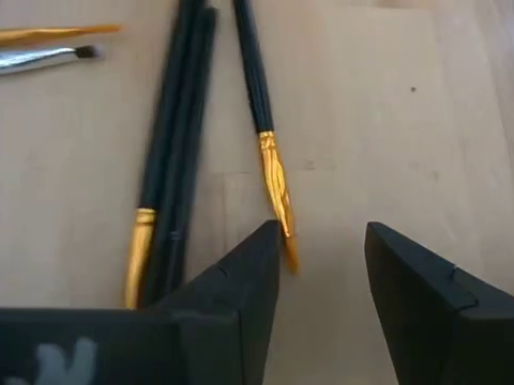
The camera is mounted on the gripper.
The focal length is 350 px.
The horizontal offset in the image from the tool tip to the gold ferrule seen at (273, 169) is 0.7 inches left.
To be aimed dead at the gold ferrule seen at (273, 169), I should move in my camera view up.
For the tool tip to get to the thin dark-handled paintbrush seen at (254, 71), move it 1.0 inches left, 2.1 inches up and 1.3 inches forward.
The along-axis distance from the fingertips to the gold ferrule seen at (273, 169) works out to 0.6 inches.
